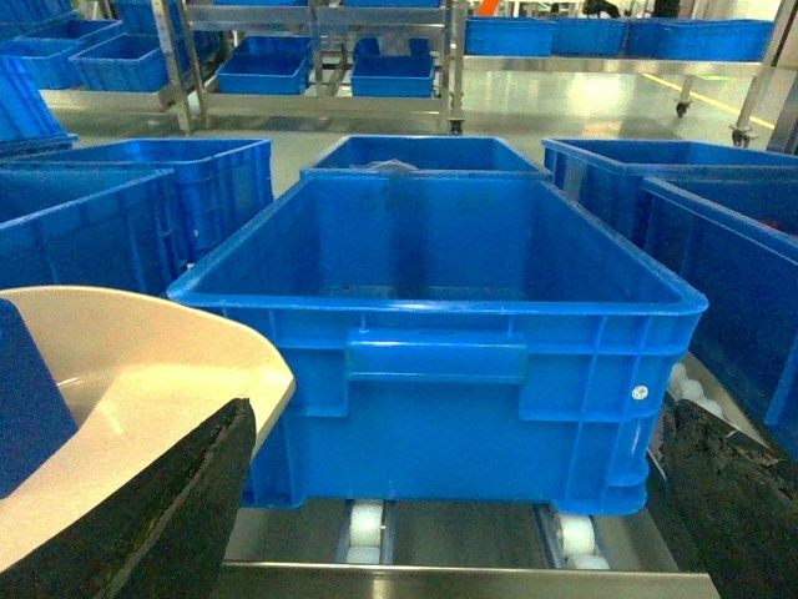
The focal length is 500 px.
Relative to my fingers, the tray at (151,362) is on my left.
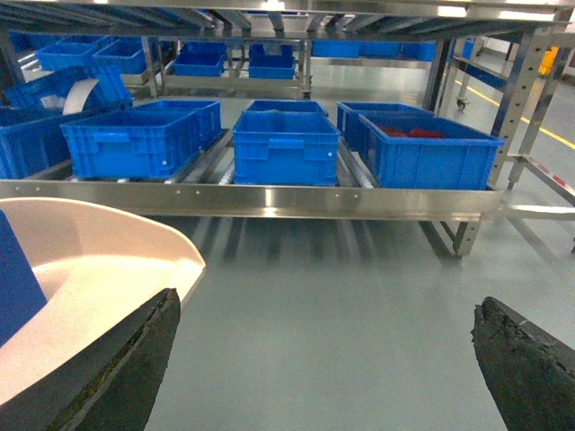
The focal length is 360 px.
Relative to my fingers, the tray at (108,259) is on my left.
